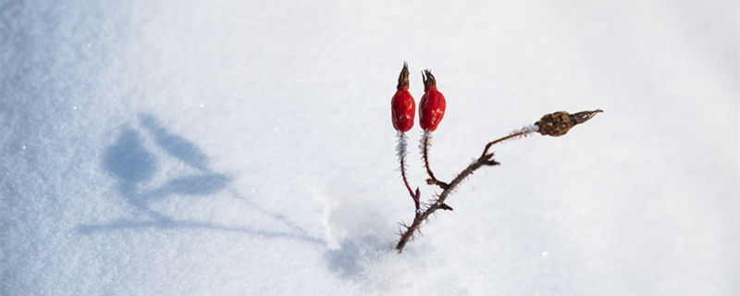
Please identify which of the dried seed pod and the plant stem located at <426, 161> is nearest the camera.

It's the dried seed pod.

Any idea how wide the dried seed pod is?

0.9 centimetres, roughly.

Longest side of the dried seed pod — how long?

It measures roughly 2.6 centimetres.

